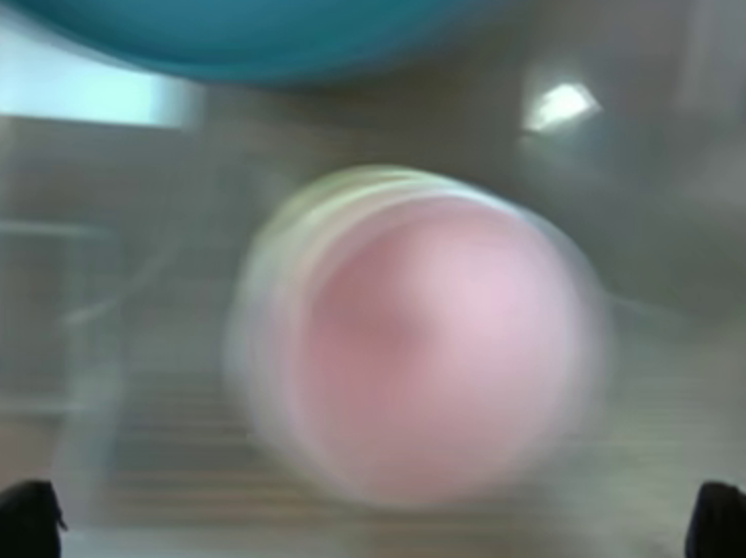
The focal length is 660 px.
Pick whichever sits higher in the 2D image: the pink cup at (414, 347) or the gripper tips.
the pink cup at (414, 347)
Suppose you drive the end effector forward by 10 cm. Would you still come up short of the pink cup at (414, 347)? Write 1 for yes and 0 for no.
0
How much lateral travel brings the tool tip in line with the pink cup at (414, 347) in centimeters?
0.9 cm right
